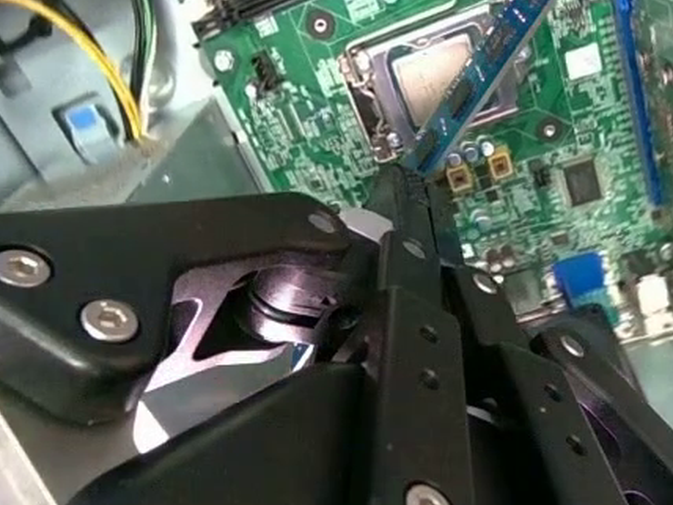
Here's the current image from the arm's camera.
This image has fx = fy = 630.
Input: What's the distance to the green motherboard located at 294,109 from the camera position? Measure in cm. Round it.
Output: 27
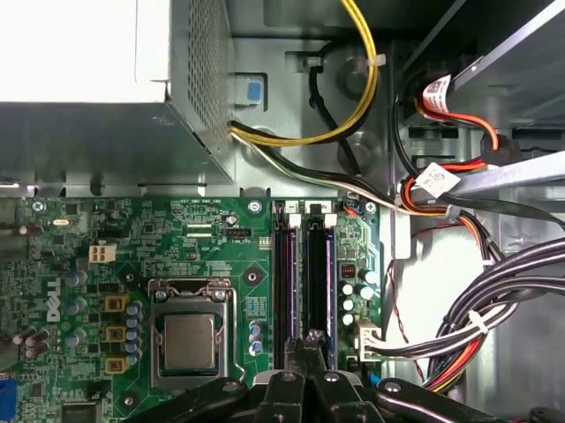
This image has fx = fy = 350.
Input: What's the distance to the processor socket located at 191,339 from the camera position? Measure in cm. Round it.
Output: 21
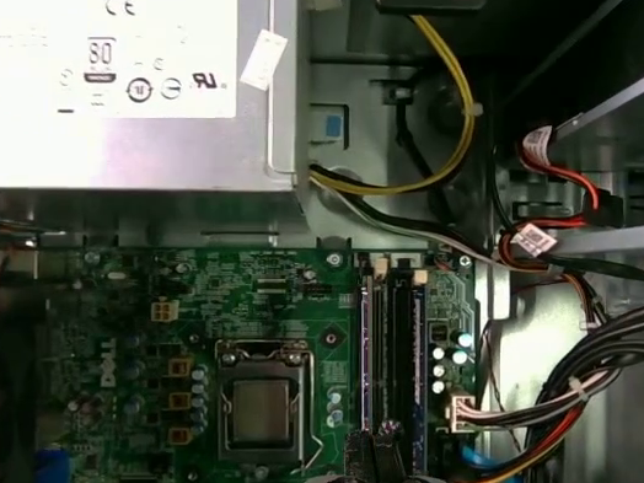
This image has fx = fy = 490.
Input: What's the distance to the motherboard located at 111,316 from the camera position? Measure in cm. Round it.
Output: 27
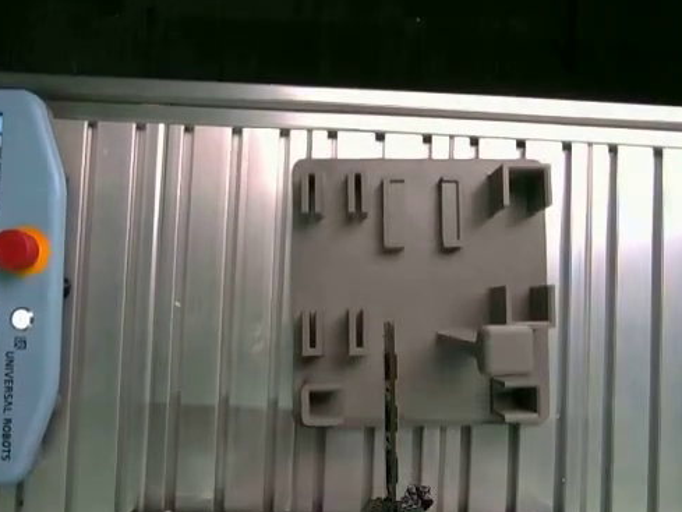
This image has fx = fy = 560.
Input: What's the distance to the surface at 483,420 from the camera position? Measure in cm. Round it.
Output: 44
